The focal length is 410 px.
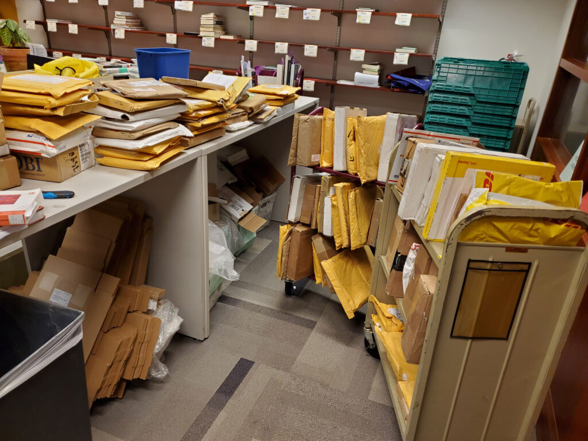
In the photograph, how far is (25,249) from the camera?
5.72 ft

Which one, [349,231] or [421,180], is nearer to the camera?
[421,180]

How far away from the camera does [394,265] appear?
1.57m

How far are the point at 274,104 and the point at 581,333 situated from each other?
1.82m

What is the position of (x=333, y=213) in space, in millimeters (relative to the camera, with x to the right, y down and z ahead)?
(192, -35, 1983)

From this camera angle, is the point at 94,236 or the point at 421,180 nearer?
the point at 421,180

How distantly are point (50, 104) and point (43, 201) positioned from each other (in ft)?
0.92

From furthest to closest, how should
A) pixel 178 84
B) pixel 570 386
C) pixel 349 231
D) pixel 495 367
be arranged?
pixel 349 231 → pixel 178 84 → pixel 570 386 → pixel 495 367

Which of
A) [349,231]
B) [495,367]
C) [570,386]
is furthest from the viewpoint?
[349,231]

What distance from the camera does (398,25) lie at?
3930mm

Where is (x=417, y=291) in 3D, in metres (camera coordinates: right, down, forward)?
(0.38, 0.22, 1.27)

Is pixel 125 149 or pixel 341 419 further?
pixel 341 419

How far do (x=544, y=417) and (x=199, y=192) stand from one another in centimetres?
158

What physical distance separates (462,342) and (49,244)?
5.61ft

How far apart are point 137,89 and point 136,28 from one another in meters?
4.04

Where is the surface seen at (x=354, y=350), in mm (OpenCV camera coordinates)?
(286, 620, 1961)

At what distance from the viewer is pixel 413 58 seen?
3.95m

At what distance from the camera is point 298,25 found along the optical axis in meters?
4.30

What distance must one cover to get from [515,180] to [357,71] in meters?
3.45

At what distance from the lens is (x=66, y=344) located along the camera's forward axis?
1.05 metres

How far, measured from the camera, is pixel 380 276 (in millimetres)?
1898

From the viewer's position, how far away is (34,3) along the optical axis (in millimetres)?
5246

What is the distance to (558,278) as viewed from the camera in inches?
42.4
